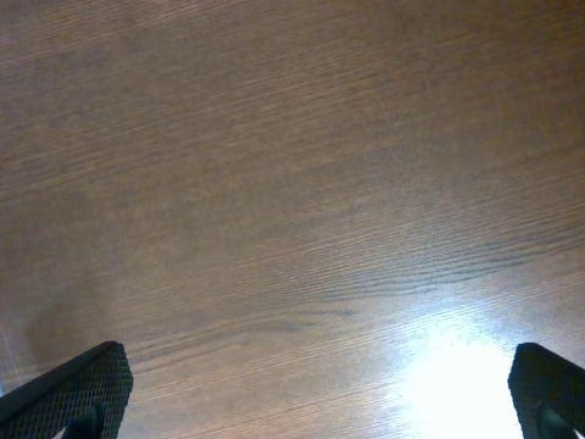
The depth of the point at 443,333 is 0.35 metres.
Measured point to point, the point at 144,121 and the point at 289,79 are 0.12 metres apart.
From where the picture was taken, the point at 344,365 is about 0.36 metres away.
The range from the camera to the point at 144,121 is 0.33 metres.
